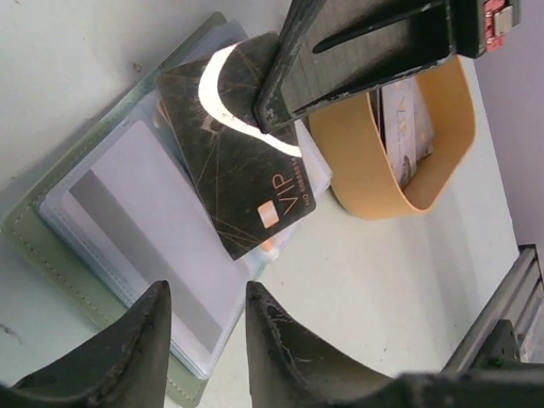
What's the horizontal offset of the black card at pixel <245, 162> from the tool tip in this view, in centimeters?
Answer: 1.6 centimeters right
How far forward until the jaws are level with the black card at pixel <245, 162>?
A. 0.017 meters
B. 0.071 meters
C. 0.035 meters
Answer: B
